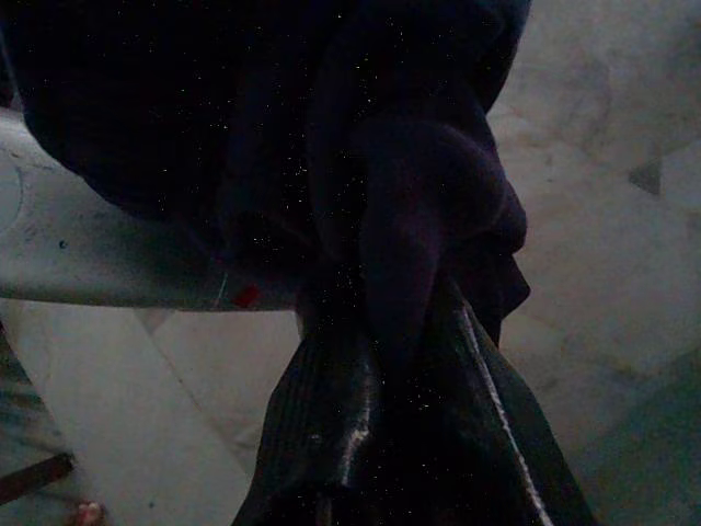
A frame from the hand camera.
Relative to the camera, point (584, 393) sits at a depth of 674 millimeters.
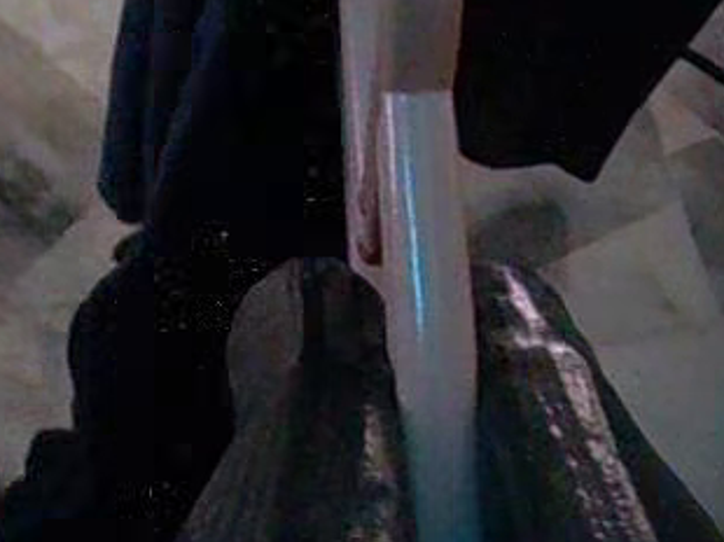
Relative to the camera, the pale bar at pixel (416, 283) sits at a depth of 71 millimeters.
